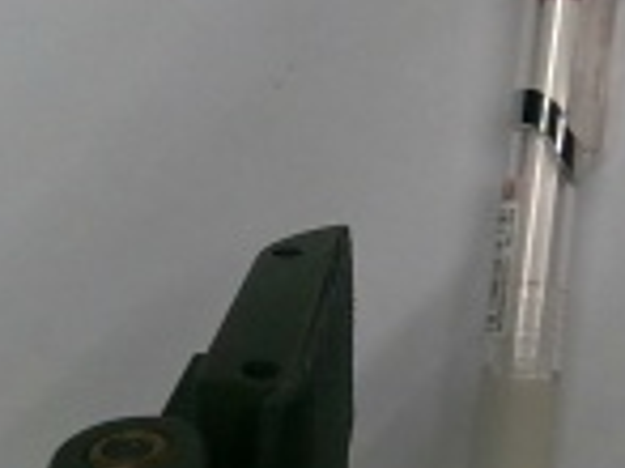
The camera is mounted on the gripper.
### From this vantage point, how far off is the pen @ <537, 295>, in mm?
140 mm

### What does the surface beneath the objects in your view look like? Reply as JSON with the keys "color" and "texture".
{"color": "light grey", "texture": "smooth"}

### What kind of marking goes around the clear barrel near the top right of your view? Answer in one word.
Band

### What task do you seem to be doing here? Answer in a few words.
Possibly reaching for a pen

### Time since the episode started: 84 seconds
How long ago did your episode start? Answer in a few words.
84 seconds ago

